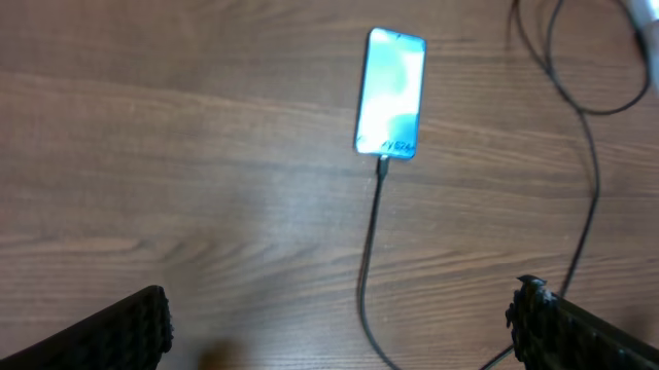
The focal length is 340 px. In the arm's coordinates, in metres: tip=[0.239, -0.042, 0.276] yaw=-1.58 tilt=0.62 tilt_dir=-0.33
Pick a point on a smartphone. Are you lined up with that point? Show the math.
Smartphone: at (392, 85)
Going straight down, the gripper lands at: (271, 246)
Error right in the picture: about 0.138 m
Error up in the picture: about 0.194 m
Picture right, in the arm's axes = (cos(yaw), sin(yaw)) = (cos(-1.58), sin(-1.58)) = (-0.009, -1.000)
Picture up, in the arm's axes = (-sin(yaw), cos(yaw)) = (1.000, -0.009)
Move = error right * picture right + error up * picture up = 0.138 * (-0.009, -1.000) + 0.194 * (1.000, -0.009) = (0.193, -0.140) m
New position = tip + move = (0.239, -0.042) + (0.193, -0.140) = (0.432, -0.182) m
Length of the move = sqrt(0.193^2 + (-0.140)^2) = 0.238 m
Lined up (within 0.02 m)? 0.238 >= 0.02, so no
